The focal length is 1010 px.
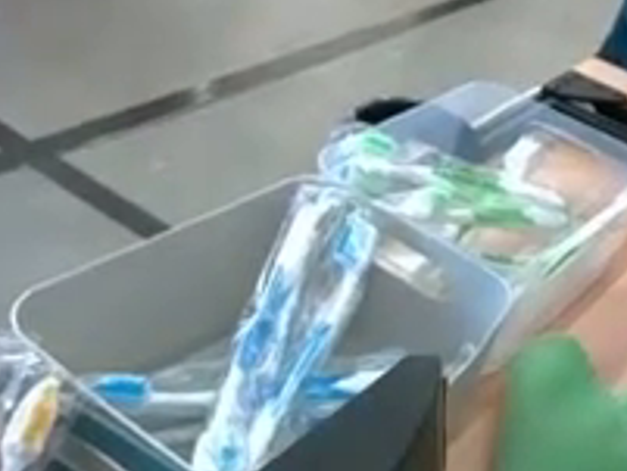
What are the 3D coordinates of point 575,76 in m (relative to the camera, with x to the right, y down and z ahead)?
(0.237, -0.144, 0.893)

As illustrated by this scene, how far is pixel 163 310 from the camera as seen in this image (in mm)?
497

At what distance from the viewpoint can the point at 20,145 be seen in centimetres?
239.2

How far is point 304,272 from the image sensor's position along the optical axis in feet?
1.595

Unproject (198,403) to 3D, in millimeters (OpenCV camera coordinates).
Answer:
(-47, 71, 441)

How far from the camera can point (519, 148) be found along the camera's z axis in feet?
2.204

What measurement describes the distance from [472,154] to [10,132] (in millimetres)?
1938

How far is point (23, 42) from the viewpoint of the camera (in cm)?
285.1

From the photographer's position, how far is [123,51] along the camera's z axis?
2.891m

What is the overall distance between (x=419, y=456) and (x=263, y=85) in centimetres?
278.7

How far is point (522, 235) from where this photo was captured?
1.939 ft

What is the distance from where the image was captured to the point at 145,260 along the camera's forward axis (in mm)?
475

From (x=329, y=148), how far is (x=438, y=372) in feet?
1.525

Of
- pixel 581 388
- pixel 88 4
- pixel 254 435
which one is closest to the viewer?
pixel 254 435

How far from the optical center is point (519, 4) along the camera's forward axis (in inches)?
148.54

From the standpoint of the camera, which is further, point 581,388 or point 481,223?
point 481,223

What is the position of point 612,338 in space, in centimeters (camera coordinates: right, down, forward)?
(18.2, 6.3, 59.4)

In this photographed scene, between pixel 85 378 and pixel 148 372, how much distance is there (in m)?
0.042

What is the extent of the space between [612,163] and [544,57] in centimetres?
278.1

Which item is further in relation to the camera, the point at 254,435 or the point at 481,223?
the point at 481,223

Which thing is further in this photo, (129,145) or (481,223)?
(129,145)

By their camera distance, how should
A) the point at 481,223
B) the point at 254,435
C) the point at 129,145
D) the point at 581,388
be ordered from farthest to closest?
1. the point at 129,145
2. the point at 481,223
3. the point at 581,388
4. the point at 254,435

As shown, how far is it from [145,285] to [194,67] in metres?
2.462
